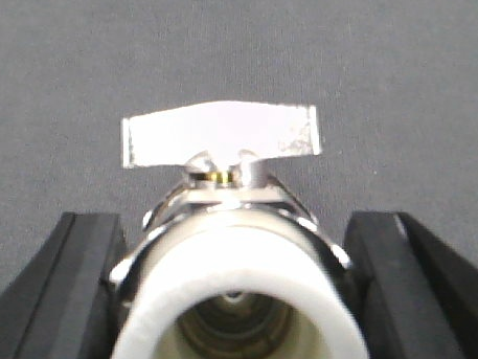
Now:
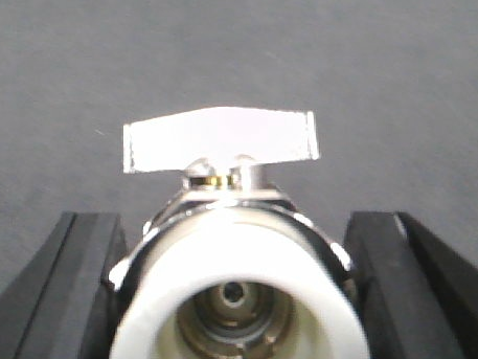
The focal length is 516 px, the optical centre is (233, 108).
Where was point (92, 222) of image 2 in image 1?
on the gripper
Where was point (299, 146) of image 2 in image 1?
moved
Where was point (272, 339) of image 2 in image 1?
moved
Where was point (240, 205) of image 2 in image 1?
moved
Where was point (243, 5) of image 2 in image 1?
[273, 62]
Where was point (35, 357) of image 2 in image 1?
on the gripper
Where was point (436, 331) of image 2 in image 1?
on the gripper
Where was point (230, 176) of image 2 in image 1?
moved
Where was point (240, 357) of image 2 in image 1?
moved
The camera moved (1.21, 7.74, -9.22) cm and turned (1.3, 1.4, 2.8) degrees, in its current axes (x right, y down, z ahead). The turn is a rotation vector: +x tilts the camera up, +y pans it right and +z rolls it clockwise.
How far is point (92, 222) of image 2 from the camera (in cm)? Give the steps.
In image 1: it moves with the camera, so can't triangulate
Depth by eye ≈ 10.4 cm
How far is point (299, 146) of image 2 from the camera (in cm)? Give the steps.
In image 1: it moved, so can't triangulate
Depth by eye ≈ 17.6 cm
